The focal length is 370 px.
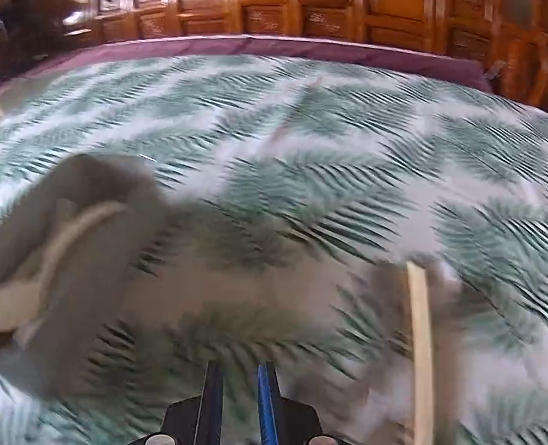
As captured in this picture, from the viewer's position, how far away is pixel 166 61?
27.03 inches

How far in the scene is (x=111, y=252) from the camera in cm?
24.9

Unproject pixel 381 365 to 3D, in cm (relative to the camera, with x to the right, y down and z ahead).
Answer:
(7.0, 8.8, 21.5)

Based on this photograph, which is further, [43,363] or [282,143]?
[282,143]

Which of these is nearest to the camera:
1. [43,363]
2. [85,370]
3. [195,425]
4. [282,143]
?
[195,425]

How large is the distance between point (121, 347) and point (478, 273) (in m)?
0.282

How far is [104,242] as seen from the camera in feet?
0.782

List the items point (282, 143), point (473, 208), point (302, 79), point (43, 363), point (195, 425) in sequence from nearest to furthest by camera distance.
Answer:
point (195, 425), point (43, 363), point (473, 208), point (282, 143), point (302, 79)

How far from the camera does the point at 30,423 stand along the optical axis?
0.596ft

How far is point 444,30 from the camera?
100.0 cm

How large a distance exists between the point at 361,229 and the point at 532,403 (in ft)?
0.639

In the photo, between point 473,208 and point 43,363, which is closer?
point 43,363

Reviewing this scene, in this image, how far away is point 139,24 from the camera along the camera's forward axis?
1354 mm

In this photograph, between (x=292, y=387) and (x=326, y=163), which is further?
(x=326, y=163)

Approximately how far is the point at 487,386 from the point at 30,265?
0.385m

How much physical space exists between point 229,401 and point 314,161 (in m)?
0.256

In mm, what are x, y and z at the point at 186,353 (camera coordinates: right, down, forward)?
(-57, 85, 226)

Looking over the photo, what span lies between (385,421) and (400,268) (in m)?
0.120

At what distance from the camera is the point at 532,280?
0.260 metres

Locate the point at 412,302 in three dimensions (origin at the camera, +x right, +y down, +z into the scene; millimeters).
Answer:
(97, 52, 240)

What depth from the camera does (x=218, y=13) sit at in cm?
124.1

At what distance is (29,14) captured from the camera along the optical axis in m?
1.418

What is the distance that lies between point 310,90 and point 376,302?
1.206 ft
